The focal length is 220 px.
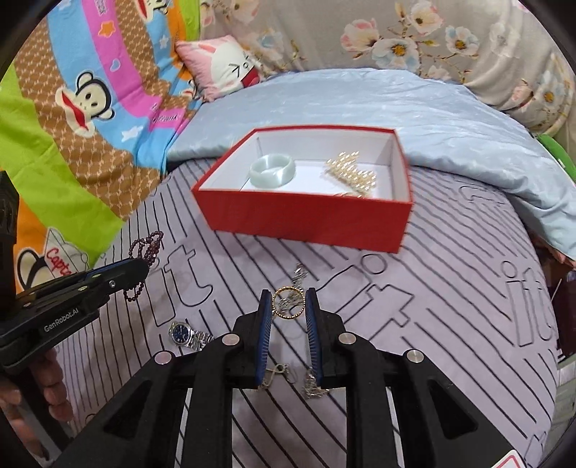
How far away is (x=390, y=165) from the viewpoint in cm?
31.4

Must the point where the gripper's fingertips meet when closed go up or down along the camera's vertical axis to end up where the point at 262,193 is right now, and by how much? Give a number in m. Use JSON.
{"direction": "up", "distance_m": 0.081}

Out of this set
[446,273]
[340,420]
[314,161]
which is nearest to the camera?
[340,420]

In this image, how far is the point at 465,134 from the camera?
0.327 m

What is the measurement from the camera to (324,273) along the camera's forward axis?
0.687 ft

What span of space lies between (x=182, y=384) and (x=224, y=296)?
152 mm

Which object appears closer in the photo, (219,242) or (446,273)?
(446,273)

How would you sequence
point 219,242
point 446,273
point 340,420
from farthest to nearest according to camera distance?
point 219,242, point 446,273, point 340,420

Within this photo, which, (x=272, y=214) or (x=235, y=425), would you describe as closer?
(x=235, y=425)

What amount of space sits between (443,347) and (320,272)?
13.6 centimetres

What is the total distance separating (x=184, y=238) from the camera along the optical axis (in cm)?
27.6

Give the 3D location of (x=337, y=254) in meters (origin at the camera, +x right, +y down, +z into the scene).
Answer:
(0.049, 0.012, 0.222)

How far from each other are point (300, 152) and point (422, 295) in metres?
0.284

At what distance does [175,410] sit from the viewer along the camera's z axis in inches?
1.99

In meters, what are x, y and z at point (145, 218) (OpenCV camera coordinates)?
(-0.247, -0.041, 0.325)

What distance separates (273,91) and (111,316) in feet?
2.626

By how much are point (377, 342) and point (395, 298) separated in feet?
0.144

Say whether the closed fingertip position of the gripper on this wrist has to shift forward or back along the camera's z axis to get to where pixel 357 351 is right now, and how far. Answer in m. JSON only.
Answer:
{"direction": "back", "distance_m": 0.059}

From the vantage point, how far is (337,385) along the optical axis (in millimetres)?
65

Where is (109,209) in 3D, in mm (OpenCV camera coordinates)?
(-391, -72, 364)

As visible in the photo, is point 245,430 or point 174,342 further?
point 174,342

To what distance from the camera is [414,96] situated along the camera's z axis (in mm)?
529

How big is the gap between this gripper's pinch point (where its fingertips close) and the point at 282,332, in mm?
64

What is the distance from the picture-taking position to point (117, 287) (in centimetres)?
12.3

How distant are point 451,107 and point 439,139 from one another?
15.21 inches

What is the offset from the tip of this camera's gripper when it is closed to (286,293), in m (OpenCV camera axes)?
(-0.004, 0.010, 0.072)

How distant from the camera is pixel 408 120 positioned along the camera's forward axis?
37.3 cm
